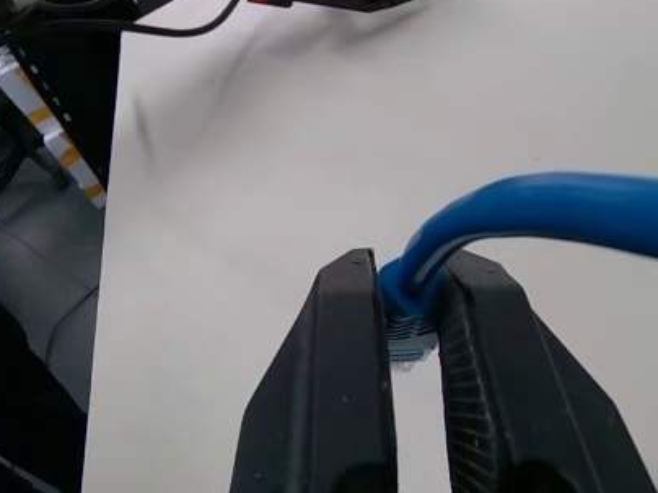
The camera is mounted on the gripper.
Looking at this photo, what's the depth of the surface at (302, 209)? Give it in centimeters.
27.9 cm
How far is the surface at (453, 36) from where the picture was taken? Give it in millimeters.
335 mm
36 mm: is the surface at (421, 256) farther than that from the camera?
yes
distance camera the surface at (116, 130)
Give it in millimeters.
432 mm
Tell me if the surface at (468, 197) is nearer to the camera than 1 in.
no
